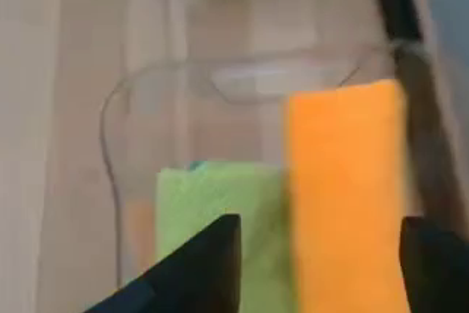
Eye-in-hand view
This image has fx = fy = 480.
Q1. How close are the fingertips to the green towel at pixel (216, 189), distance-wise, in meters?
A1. 0.114

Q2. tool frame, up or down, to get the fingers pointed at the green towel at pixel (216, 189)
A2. down

